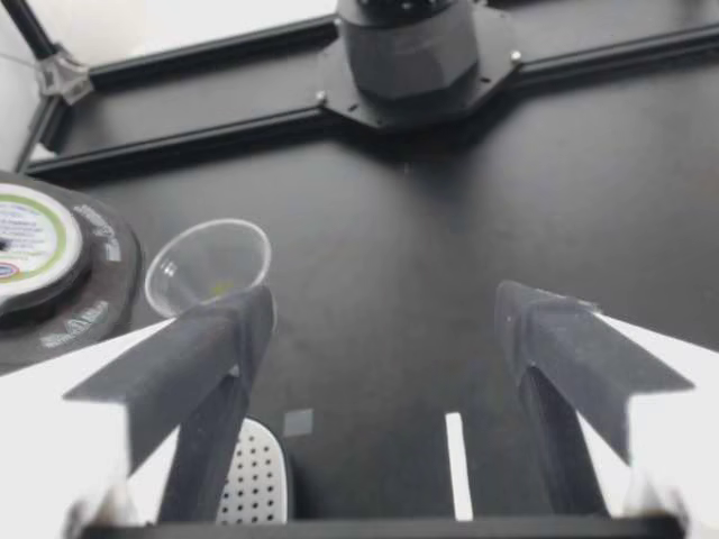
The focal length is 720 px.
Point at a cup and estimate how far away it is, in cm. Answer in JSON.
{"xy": [211, 264], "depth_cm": 55.5}
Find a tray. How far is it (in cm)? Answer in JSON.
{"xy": [257, 489], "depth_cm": 43.2}
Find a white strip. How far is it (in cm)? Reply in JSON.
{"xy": [456, 465], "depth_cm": 45.1}
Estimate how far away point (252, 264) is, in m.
0.56
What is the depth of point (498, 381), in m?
0.48
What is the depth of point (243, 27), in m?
0.83
